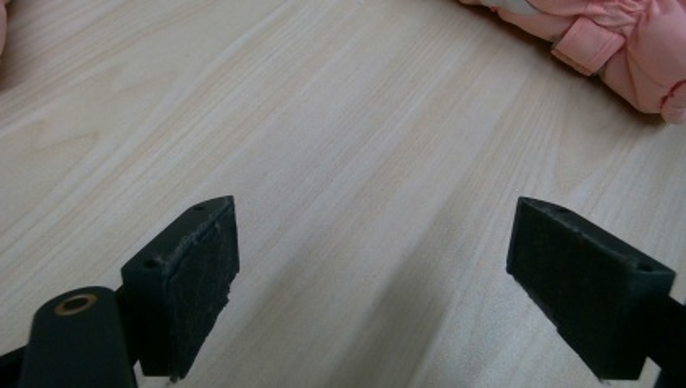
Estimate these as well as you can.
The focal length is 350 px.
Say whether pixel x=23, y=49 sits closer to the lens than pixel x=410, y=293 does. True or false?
False.
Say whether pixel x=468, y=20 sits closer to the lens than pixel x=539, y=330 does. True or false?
False.
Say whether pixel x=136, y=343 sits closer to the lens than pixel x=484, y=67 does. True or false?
True.
